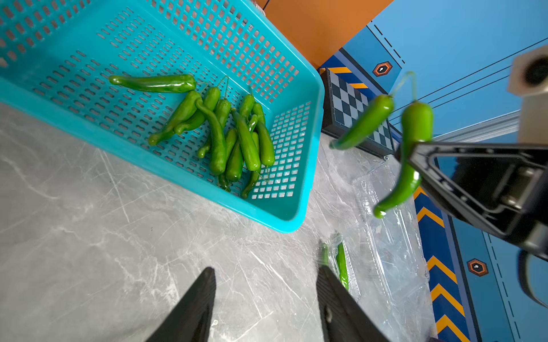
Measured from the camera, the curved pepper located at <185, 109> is 26.2 centimetres away.
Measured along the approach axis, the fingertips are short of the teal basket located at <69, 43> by 19.8 centimetres.
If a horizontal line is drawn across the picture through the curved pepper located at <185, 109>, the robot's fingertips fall below it.
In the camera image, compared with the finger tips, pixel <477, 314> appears lower.
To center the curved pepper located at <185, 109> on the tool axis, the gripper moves 11.3 centimetres left and 3.6 centimetres up.
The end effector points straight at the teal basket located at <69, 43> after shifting 23.1 centimetres left and 10.9 centimetres up.
